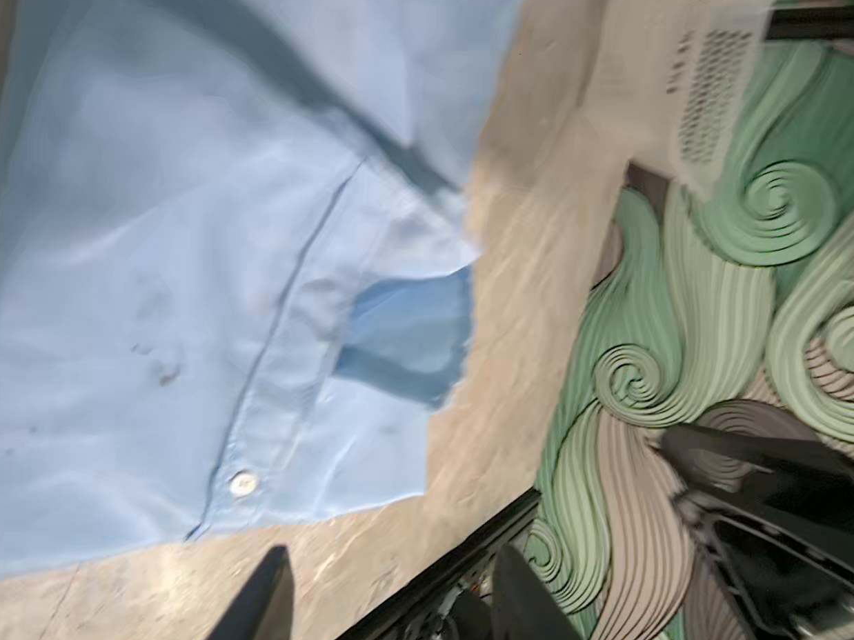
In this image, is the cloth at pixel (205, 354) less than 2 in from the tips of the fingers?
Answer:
No
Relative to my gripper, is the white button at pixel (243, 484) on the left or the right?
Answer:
I'd say left.
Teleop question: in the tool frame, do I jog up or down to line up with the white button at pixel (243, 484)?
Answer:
It's down.
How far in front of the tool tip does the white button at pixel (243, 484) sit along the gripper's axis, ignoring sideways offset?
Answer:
Around 3.7 in forward.
